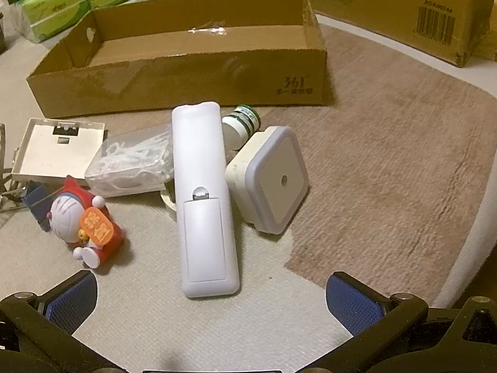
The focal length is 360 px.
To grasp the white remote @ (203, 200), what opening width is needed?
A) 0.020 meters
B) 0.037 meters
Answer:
B
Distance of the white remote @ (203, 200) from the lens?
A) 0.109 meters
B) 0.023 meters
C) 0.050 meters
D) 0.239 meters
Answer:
D
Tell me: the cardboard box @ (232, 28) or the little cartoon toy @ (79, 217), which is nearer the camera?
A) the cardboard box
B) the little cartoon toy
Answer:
B
